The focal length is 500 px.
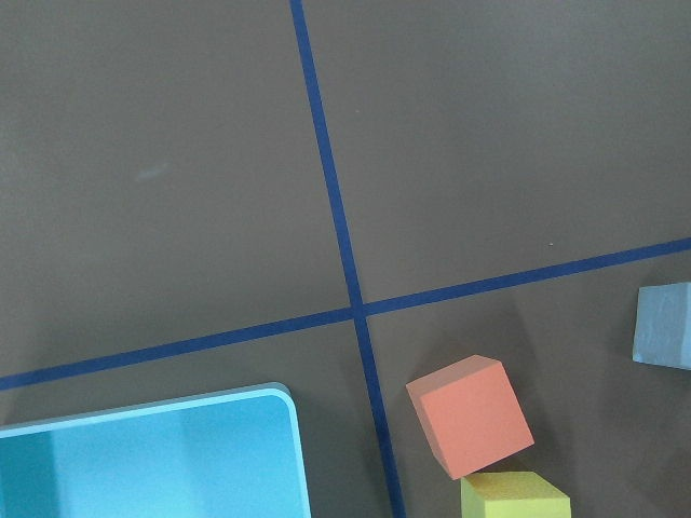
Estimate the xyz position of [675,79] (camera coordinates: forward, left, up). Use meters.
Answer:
(0.440, -0.291, 0.161)

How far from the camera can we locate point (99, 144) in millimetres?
405

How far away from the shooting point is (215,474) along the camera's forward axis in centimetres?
38.5

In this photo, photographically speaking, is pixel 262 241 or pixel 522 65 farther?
pixel 522 65

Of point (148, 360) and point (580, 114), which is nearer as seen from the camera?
point (148, 360)

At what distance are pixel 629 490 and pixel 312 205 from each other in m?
0.346

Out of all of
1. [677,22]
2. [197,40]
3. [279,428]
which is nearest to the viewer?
[279,428]

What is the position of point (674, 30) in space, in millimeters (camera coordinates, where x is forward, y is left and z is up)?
(444, -294, 206)

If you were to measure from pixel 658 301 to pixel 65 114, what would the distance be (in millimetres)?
497

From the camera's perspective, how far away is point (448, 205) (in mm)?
417

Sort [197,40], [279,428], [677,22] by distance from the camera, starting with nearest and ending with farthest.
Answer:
[279,428], [197,40], [677,22]

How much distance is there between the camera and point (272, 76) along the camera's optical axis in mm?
419

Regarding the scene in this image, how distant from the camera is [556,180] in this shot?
1.393 ft

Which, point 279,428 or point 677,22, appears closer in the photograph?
point 279,428

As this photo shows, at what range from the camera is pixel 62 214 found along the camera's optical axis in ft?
1.308

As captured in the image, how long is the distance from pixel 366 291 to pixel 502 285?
0.113 meters

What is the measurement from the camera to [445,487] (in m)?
0.396

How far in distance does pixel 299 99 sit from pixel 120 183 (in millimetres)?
161

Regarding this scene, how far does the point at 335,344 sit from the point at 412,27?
27.7cm

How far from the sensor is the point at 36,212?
39.8 cm

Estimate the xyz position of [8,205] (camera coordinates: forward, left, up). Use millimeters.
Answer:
(397, 268, 44)

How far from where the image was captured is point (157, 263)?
0.399m

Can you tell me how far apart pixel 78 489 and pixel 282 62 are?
37.4 cm
